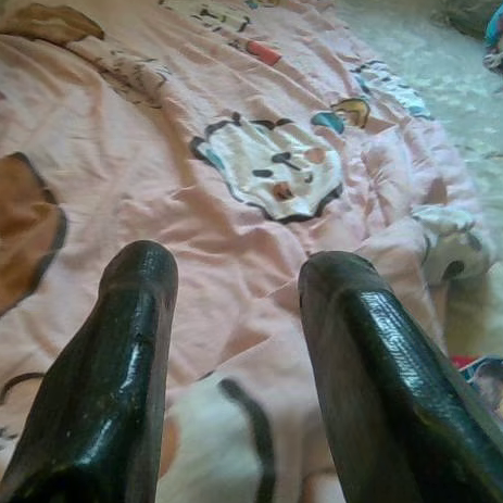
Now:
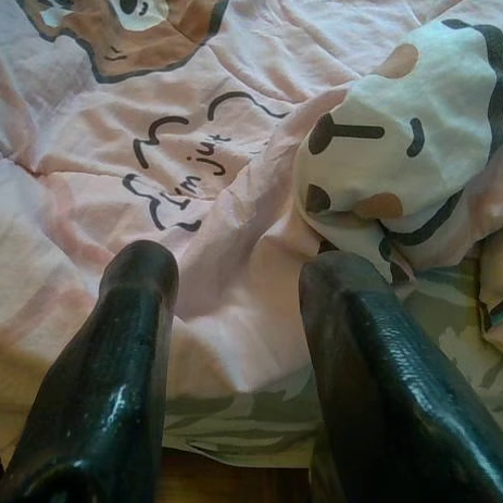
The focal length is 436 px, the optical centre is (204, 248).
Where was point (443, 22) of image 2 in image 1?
[222, 386]
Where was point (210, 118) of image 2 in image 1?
out of view
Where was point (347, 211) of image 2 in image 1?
out of view
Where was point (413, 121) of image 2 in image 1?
out of view
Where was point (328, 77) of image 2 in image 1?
hidden
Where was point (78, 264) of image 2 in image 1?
out of view
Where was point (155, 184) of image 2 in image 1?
out of view
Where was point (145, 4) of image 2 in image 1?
out of view
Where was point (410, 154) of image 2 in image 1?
out of view
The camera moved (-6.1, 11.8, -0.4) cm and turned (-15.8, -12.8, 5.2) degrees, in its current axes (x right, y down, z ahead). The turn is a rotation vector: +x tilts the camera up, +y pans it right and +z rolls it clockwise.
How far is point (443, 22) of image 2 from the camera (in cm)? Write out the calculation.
Same point in image 1: (222, 386)
Lens distortion: too large to triangulate
Depth by eye ≈ 21.4 cm
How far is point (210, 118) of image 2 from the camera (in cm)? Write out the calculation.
Same point in image 1: out of view, so can't triangulate
Depth by eye ≈ 30.7 cm
